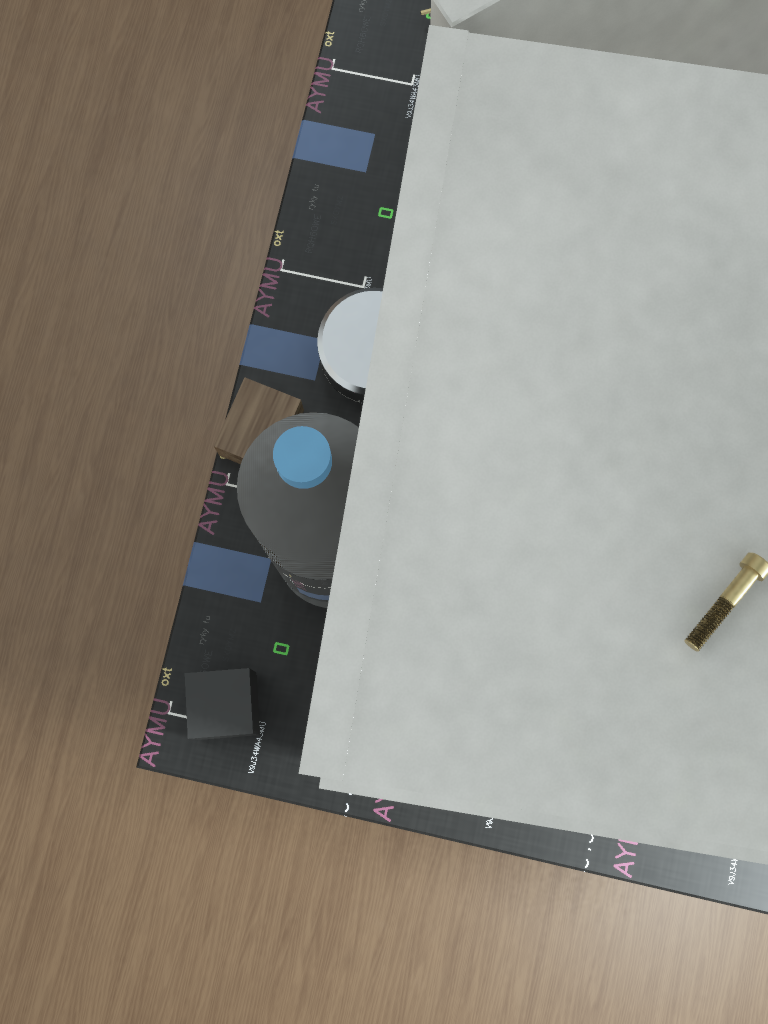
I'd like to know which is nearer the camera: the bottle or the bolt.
It looks like the bolt is nearer.
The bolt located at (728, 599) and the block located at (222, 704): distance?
Estimated: 55.6 cm.
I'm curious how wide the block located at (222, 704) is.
Roughly 5.0 cm.
